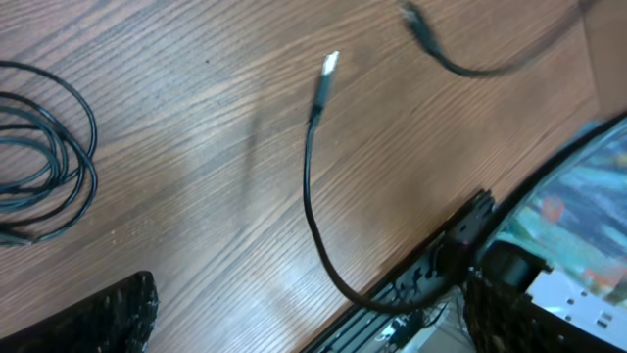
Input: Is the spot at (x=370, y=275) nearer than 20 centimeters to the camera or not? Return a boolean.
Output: False
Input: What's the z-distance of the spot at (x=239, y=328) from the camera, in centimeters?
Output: 41.4 centimeters
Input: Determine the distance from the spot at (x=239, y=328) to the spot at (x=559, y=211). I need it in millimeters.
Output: 1033 millimeters
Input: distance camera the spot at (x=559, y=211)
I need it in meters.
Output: 0.979 meters
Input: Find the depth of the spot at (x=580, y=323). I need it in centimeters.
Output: 32.3 centimeters
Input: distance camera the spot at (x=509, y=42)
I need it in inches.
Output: 22.4 inches
